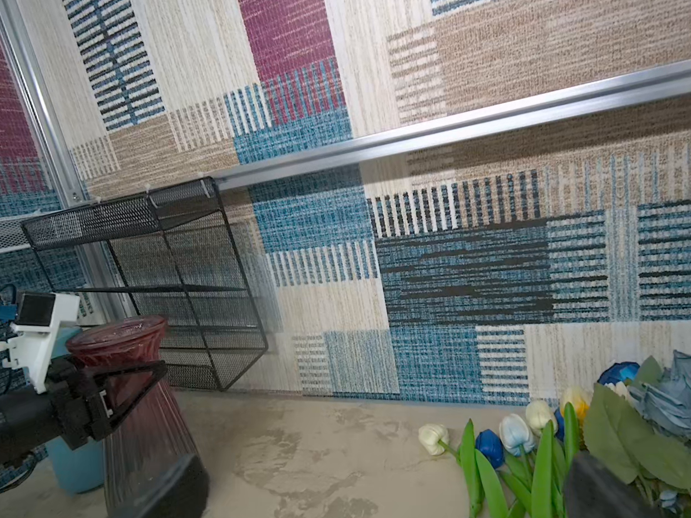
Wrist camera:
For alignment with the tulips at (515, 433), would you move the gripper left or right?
right
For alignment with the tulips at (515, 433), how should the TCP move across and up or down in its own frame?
6.0 inches to the right and 10.4 inches down
